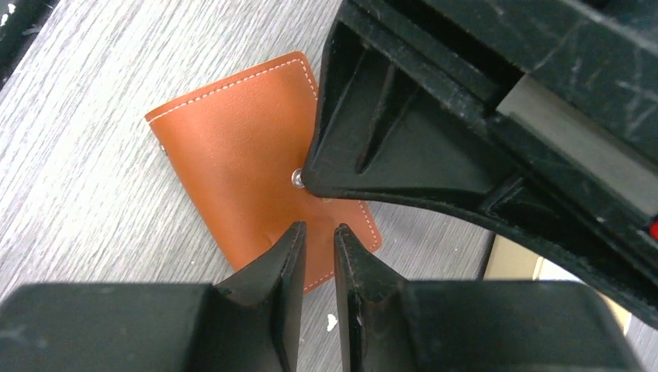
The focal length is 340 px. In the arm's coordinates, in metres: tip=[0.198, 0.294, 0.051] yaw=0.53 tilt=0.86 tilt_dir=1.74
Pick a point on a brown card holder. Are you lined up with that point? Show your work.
Brown card holder: at (233, 129)
Spot straight below the gripper: (311, 227)
Offset right in the picture: about -0.033 m
Offset up in the picture: about 0.044 m
Picture right, in the arm's axes = (cos(yaw), sin(yaw)) = (cos(0.53), sin(0.53)) = (0.863, 0.506)
Picture up, in the arm's axes = (-sin(yaw), cos(yaw)) = (-0.506, 0.863)
Move = offset right * picture right + offset up * picture up = -0.033 * (0.863, 0.506) + 0.044 * (-0.506, 0.863) = (-0.051, 0.021) m
New position = tip + move = (0.198, 0.294) + (-0.051, 0.021) = (0.147, 0.315) m
Length of the move = sqrt((-0.051)^2 + 0.021^2) = 0.055 m
Lined up (within 0.02 m)? 0.055 >= 0.02, so no
